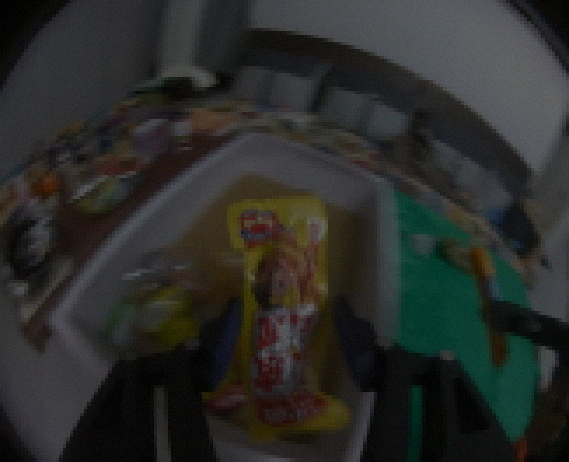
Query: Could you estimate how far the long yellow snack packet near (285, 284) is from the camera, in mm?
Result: 113
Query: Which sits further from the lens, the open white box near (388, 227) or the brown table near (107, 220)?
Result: brown table
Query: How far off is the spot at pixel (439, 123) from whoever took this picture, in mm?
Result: 961
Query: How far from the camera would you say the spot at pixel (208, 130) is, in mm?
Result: 724
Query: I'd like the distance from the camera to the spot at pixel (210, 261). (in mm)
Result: 316
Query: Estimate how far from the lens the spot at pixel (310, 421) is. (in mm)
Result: 80
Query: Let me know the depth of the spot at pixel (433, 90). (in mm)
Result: 908
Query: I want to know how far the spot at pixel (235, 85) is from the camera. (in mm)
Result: 1135
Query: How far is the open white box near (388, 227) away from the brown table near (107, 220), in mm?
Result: 609
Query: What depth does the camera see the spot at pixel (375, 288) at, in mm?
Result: 255
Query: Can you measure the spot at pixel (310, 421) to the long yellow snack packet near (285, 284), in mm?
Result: 74
